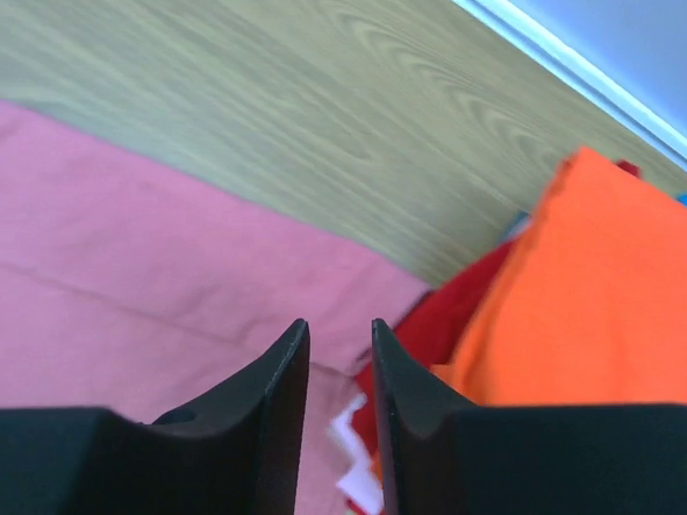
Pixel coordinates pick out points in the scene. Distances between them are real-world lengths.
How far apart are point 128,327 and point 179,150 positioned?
0.112m

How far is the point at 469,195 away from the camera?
308mm

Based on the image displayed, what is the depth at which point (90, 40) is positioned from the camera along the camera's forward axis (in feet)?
0.961

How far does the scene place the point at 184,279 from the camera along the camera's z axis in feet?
0.902

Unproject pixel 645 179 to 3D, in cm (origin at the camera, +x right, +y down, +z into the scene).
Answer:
(22.3, -5.7, 32.8)

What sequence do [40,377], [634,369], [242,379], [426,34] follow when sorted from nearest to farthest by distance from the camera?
[242,379]
[634,369]
[40,377]
[426,34]

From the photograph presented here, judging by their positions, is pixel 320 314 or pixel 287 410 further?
pixel 320 314

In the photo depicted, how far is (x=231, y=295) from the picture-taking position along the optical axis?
27.7 centimetres

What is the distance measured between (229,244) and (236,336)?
56mm

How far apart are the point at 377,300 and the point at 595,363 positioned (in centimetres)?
14.1

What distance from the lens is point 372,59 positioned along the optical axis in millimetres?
315

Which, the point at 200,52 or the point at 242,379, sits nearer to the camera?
the point at 242,379

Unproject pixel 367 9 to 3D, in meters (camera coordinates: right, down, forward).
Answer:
(0.017, -0.173, 0.321)

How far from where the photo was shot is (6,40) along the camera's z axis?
286 millimetres

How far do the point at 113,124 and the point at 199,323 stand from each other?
5.31 inches

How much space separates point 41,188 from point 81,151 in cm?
3.2

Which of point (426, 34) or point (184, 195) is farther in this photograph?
point (426, 34)

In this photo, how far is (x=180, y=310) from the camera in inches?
10.69

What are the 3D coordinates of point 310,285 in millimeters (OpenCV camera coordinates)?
(-20, 18, 285)

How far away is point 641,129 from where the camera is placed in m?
0.337

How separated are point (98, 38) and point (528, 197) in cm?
30.0

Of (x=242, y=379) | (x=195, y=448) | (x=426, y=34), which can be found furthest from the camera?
(x=426, y=34)

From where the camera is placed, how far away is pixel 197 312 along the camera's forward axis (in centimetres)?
27.3
